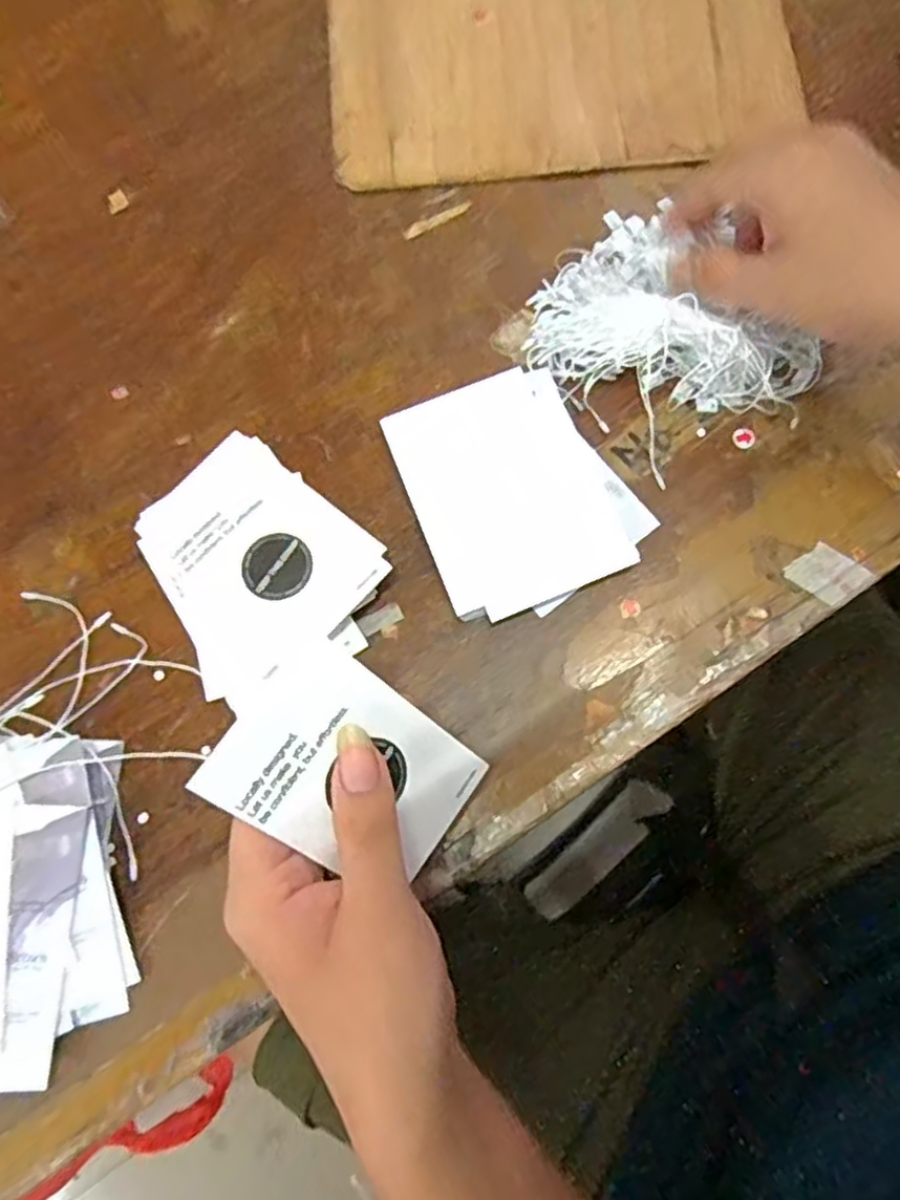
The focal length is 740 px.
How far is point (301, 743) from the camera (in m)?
0.249
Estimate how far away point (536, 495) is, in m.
0.330
